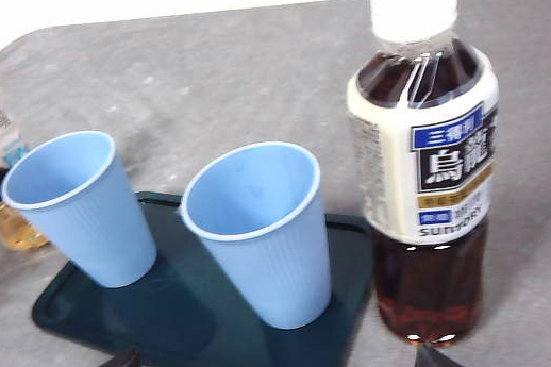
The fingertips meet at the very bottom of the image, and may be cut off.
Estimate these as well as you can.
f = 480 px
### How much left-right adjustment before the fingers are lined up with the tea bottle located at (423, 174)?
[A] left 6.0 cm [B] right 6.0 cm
B

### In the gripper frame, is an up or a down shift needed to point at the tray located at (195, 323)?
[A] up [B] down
B

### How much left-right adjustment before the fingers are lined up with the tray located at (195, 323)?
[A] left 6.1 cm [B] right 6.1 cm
A

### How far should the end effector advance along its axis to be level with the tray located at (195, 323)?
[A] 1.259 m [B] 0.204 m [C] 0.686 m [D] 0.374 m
B

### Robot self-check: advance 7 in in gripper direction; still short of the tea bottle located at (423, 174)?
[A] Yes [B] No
B

